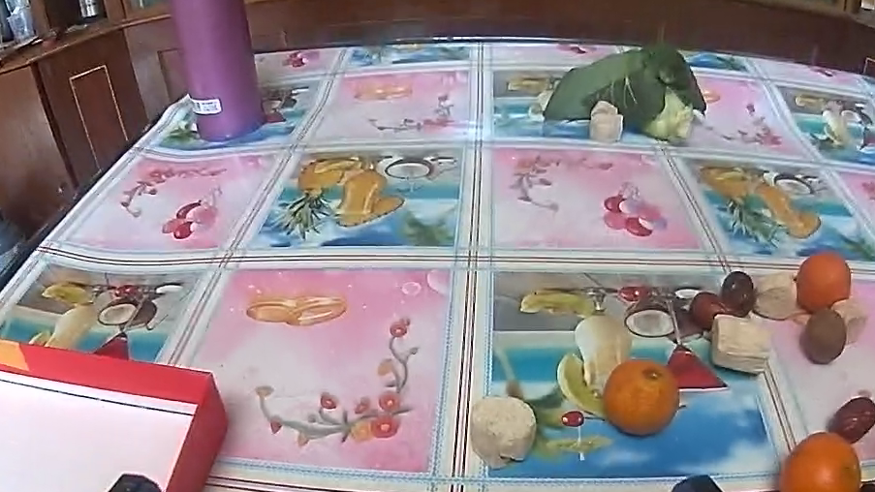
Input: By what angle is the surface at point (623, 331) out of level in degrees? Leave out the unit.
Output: 0
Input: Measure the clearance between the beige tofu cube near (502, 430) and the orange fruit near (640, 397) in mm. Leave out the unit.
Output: 30
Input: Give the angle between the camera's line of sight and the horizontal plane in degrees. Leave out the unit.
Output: 35
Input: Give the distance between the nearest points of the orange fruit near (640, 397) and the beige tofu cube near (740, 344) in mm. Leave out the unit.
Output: 37
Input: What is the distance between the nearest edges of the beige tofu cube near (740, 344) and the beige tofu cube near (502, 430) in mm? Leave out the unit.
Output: 89
